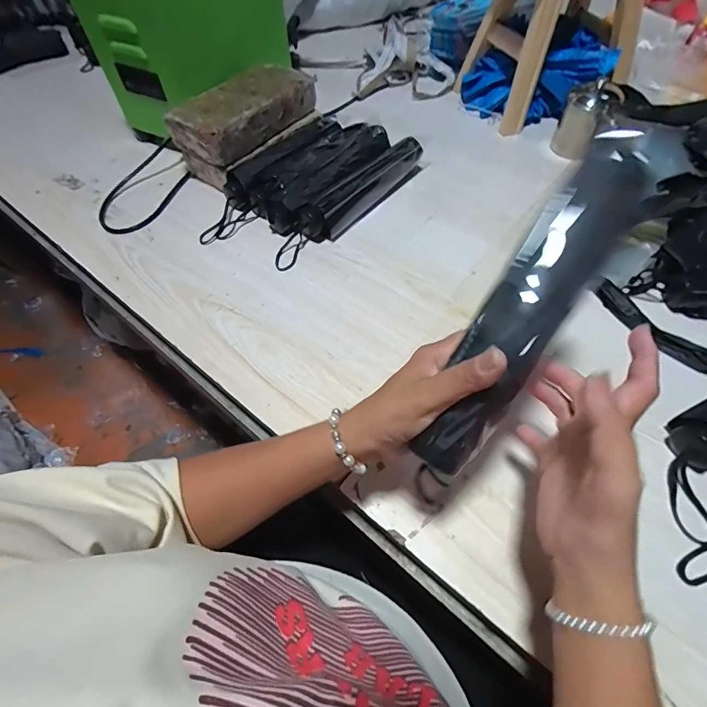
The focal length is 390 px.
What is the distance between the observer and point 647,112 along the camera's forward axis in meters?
0.633

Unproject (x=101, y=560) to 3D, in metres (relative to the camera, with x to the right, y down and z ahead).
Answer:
(-0.124, 0.102, 0.193)

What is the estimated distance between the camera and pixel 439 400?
0.248m

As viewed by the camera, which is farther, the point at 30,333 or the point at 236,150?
the point at 30,333

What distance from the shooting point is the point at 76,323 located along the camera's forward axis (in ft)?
4.772

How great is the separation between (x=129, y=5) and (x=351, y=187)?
362mm

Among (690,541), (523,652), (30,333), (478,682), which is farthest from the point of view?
(30,333)

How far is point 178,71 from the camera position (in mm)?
610

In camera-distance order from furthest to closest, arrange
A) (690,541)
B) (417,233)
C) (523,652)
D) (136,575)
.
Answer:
(417,233) > (690,541) > (523,652) > (136,575)

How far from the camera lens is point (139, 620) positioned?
0.564ft

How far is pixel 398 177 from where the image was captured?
611mm

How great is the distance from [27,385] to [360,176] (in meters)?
1.446

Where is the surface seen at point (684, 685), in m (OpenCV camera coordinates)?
(0.237, 0.238, 0.283)

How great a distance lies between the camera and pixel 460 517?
1.154 ft

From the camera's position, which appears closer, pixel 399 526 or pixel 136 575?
pixel 136 575

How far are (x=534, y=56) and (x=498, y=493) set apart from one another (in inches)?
27.06

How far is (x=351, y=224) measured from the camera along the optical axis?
581mm

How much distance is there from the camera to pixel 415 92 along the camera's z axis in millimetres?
803

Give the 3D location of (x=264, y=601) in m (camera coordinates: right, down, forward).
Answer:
(-0.051, 0.142, 0.225)

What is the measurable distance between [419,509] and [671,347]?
1.108 ft

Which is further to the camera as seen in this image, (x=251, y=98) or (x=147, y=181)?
(x=147, y=181)

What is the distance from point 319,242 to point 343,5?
83.0cm

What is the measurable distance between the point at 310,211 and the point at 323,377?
246 millimetres
